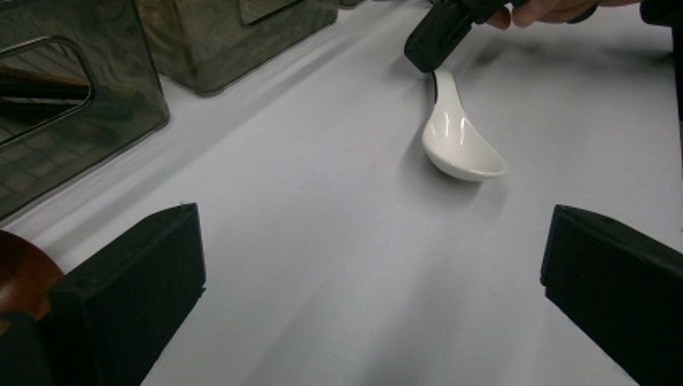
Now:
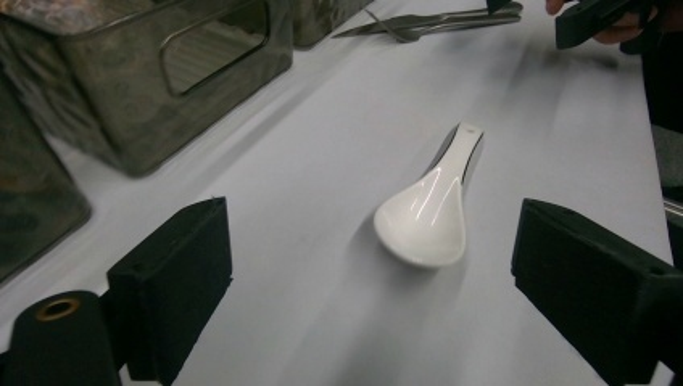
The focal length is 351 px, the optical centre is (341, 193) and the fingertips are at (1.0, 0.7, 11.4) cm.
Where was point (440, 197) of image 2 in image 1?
[457, 127]
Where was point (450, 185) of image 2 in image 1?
[461, 119]
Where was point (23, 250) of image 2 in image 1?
[120, 137]
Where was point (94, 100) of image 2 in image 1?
[182, 18]
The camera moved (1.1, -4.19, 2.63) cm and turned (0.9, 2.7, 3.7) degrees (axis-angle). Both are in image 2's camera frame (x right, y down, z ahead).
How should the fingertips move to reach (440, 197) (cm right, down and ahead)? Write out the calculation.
In image 1: (457, 127)
Lens distortion: small
Corrected for the turn = (457, 127) rotated by (-0.9, -2.7, -3.7) degrees = (434, 127)
Shift in y = 127 - 197 = -70 px
Pixels from centre = 127 - 193 = -66 px
Depth = (focal length * move down - pixels from centre * move ahead) / shift = (351 * (-4.19) - (-66) * 2.63) / (-70) = (-1470.69 - (-173.58)) / (-70) = -1297.11 / (-70) = 18.5 cm
Right of the camera = (x - centre x) * depth / focal length = (440 - 341) * 18.5 / 351 = 5.2 cm
Down from the camera = (y - centre y) * depth / focal length = (197 - 193) * 18.5 / 351 = 0.2 cm
Offset = (right, down, depth) - fingertips = (5.2, 0.2, 18.5) - (1.0, 0.7, 11.4) = (4.2, -0.5, 7.1) cm
Between the fingers? no
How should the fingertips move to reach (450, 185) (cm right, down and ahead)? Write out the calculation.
In image 1: (461, 119)
Lens distortion: small
Corrected for the turn = (461, 119) rotated by (-0.9, -2.7, -3.7) degrees = (438, 119)
Shift in y = 119 - 185 = -66 px
Pixels from centre = 119 - 193 = -74 px
Depth = (focal length * move down - pixels from centre * move ahead) / shift = (351 * (-4.19) - (-74) * 2.63) / (-66) = (-1470.69 - (-194.62)) / (-66) = -1276.07 / (-66) = 19.3 cm
Right of the camera = (x - centre x) * depth / focal length = (450 - 341) * 19.3 / 351 = 6.0 cm
Down from the camera = (y - centre y) * depth / focal length = (185 - 193) * 19.3 / 351 = -0.4 cm
Offset = (right, down, depth) - fingertips = (6.0, -0.4, 19.3) - (1.0, 0.7, 11.4) = (5.0, -1.1, 7.9) cm
Between the fingers? no
